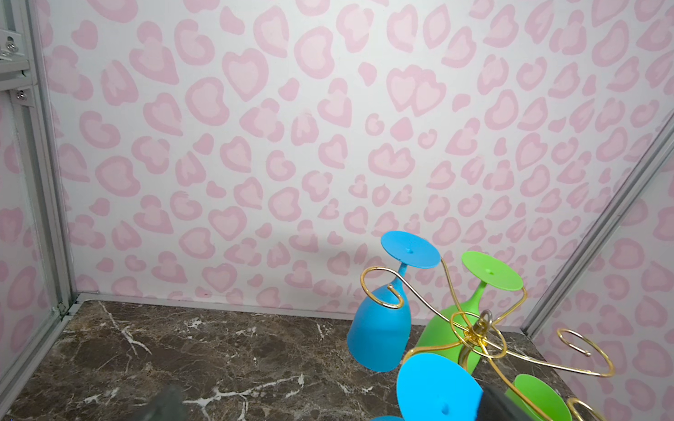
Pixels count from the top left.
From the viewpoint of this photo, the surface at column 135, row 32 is 461 millimetres away.
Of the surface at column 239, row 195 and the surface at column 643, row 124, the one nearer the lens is the surface at column 239, row 195.
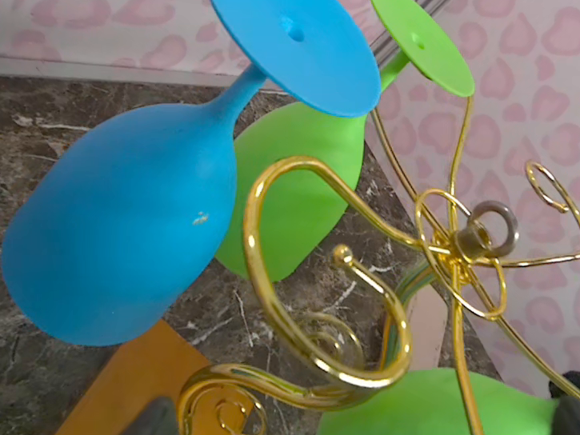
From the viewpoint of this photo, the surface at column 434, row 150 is 926 millimetres away.
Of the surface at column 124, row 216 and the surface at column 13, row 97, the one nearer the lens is the surface at column 124, row 216.
